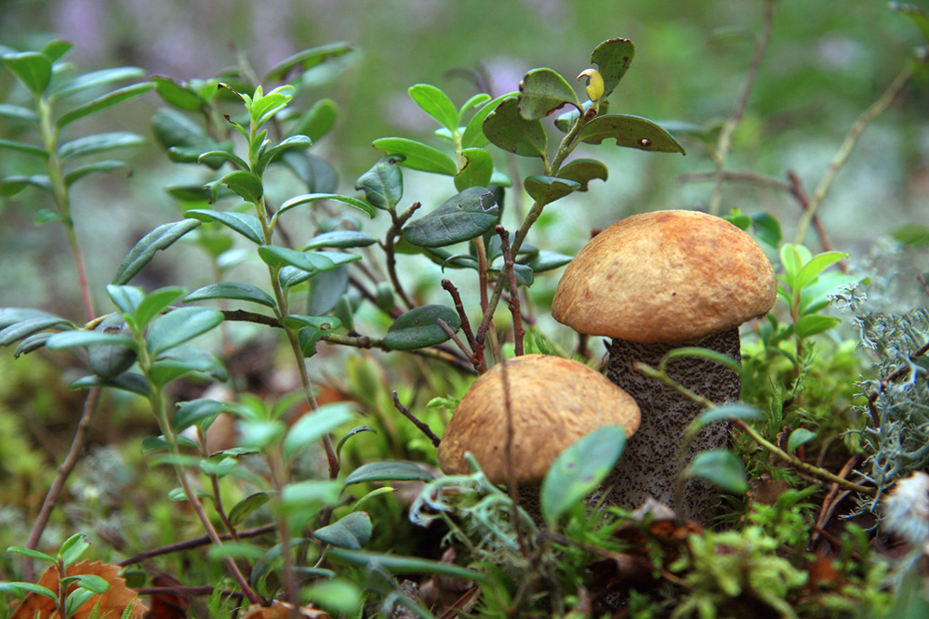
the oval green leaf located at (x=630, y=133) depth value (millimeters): 149
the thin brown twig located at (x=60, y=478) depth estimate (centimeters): 18
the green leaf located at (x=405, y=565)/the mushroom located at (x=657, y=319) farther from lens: mushroom
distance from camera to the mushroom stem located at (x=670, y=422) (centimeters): 16
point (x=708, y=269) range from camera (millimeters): 141
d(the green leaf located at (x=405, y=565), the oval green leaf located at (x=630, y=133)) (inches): 4
